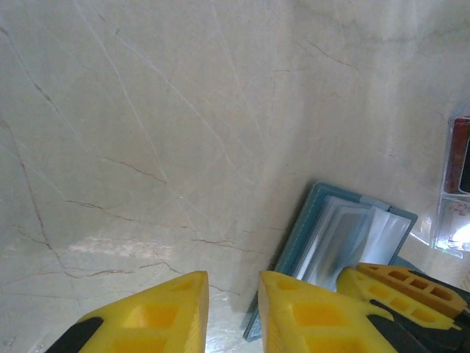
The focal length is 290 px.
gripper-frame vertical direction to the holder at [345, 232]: down
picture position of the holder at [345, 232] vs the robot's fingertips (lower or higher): higher
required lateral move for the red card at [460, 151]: right
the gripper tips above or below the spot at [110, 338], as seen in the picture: above
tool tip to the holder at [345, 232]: 11 cm
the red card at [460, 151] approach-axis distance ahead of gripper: 17 cm
